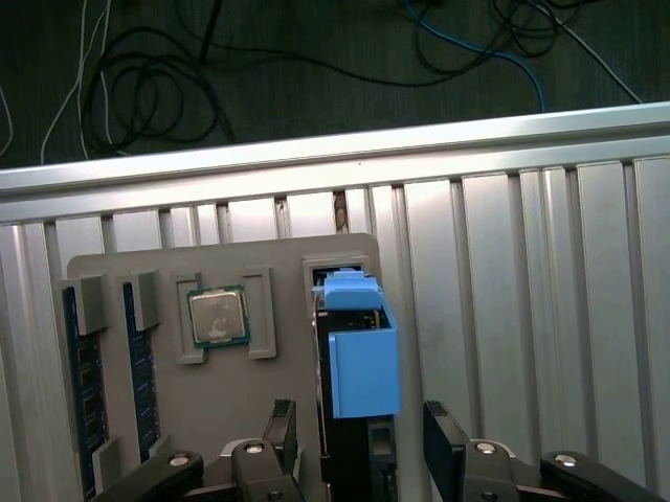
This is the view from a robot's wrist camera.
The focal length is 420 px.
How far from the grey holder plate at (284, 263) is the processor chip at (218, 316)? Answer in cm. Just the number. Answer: 5
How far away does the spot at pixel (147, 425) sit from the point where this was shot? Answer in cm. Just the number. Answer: 26
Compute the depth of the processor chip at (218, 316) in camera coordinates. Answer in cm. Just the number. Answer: 26
